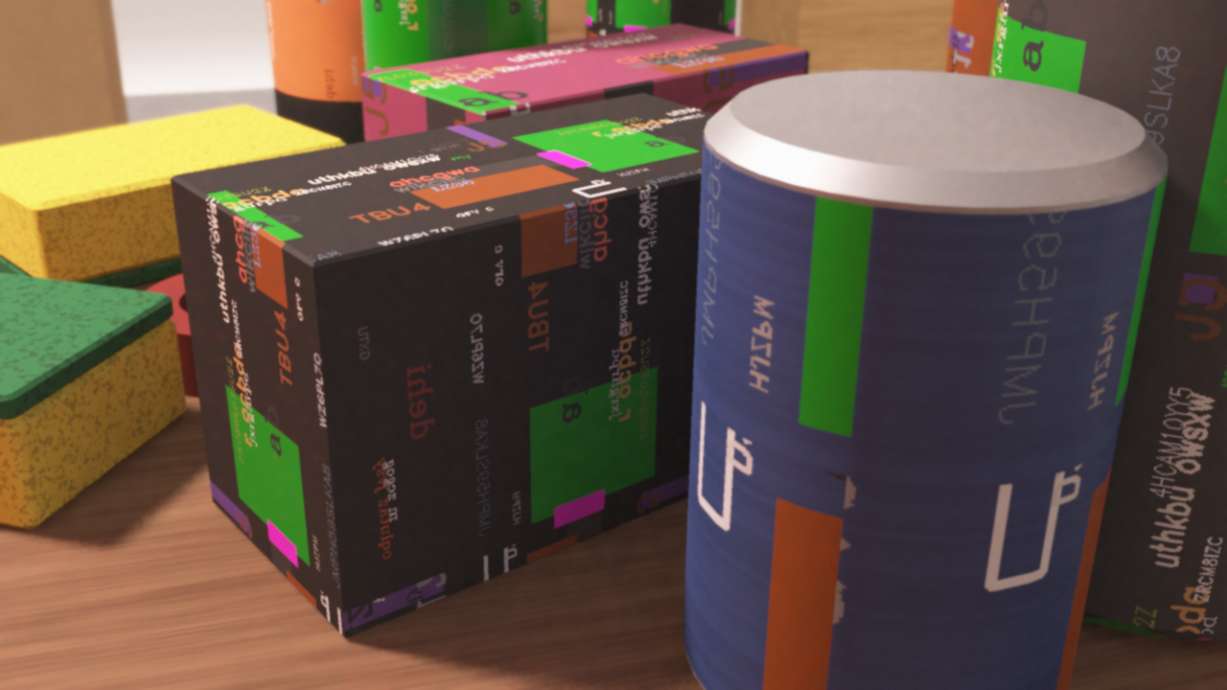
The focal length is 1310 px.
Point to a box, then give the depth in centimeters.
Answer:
[447, 345], 25.4 centimeters

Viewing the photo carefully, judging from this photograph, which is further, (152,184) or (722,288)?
(152,184)

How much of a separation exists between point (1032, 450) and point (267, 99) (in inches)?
182.64

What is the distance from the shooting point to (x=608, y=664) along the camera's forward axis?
0.257 meters

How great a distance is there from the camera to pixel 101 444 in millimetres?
317

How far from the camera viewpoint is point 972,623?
212 millimetres

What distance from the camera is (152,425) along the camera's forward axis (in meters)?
0.337

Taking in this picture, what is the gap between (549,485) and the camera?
284 millimetres

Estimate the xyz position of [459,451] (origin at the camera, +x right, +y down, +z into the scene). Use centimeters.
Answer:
(-3.1, 2.2, 26.5)

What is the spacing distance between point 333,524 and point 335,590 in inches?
0.63

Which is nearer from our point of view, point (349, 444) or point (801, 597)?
point (801, 597)

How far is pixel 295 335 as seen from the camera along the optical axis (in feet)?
0.802

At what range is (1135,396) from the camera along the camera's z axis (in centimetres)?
24.4

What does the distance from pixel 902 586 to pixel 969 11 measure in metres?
0.276

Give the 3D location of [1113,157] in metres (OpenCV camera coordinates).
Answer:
(0.073, -0.027, 0.192)

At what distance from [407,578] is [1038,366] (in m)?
0.136

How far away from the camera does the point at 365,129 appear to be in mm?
397
